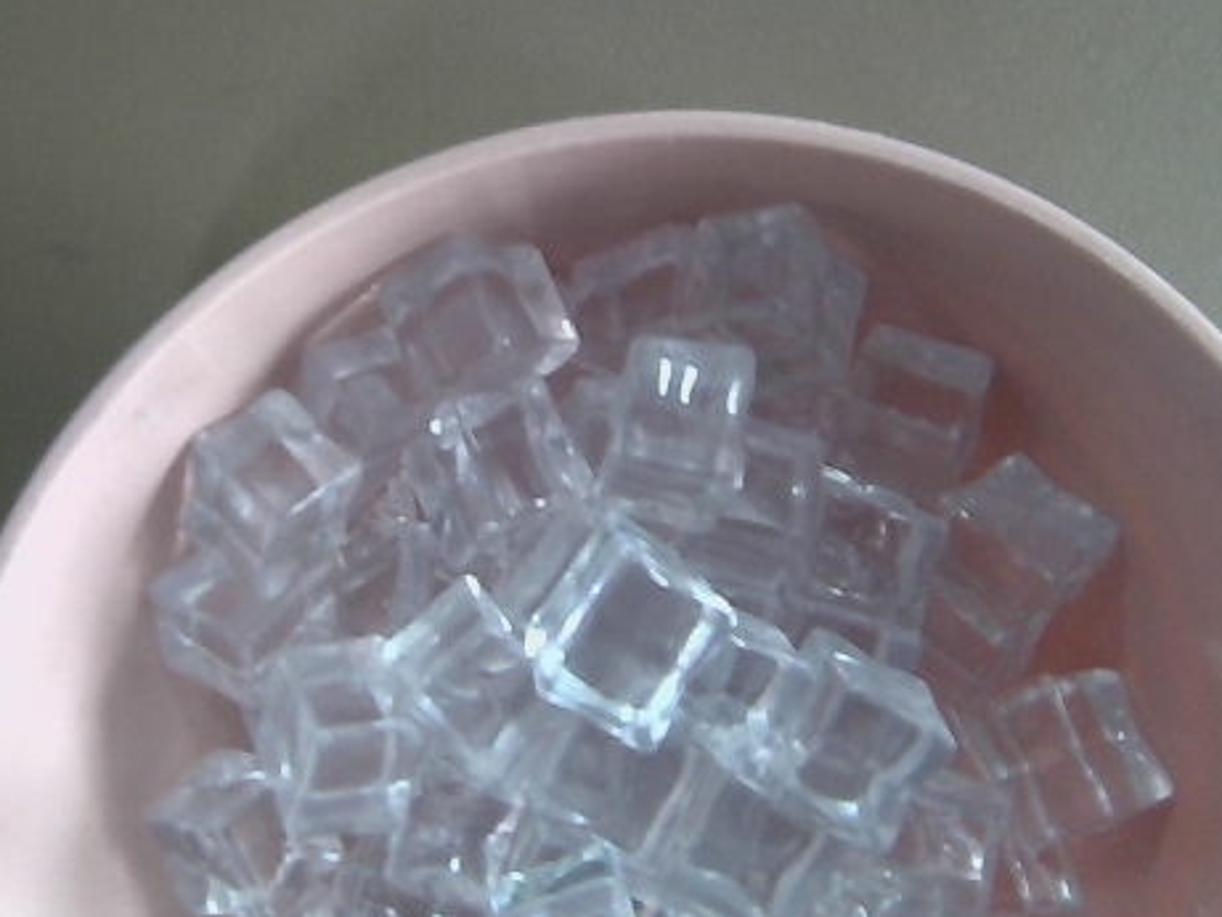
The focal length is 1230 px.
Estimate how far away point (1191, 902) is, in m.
0.20
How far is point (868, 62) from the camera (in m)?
0.27
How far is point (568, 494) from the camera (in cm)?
20.0
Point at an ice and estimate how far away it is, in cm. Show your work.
Pixel: (616, 640)
Opposite edges: (553, 591), (690, 671)
Size in the image = sqrt((690 - 553)**2 + (671 - 591)**2) = 159 px
Actual size ~ 2.3 cm
Depth = focal length * actual size / size in the image = 1230 * 2.3 / 159 = 17.8 cm
